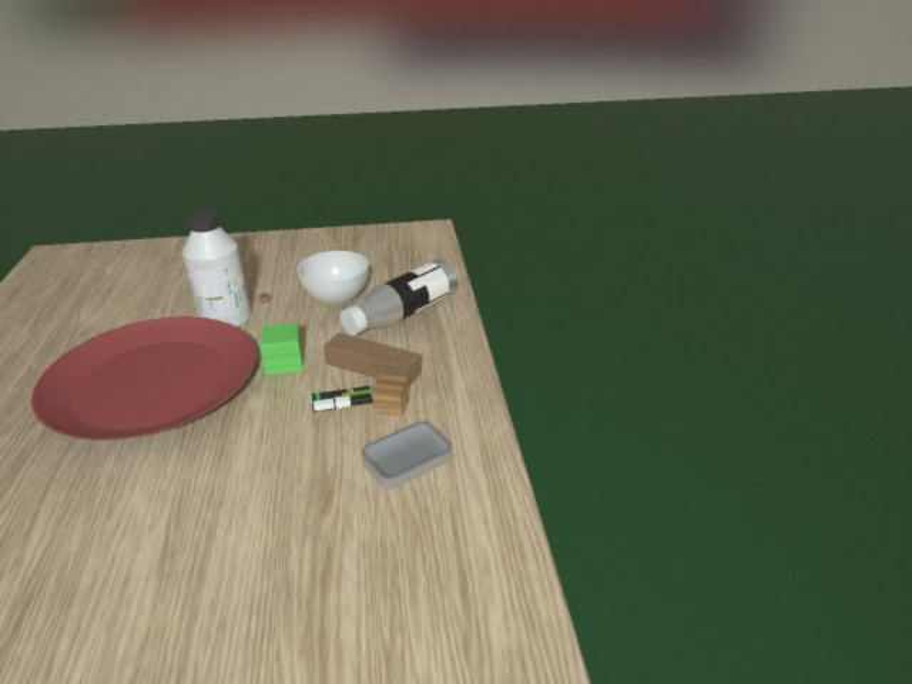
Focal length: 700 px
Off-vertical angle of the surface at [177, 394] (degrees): 90 degrees
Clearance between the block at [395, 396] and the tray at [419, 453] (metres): 0.027 meters
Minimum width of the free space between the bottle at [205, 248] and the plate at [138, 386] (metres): 0.006 meters
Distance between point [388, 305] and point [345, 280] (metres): 0.068 meters
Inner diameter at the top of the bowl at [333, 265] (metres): 0.079 meters
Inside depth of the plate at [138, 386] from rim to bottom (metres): 0.014 meters
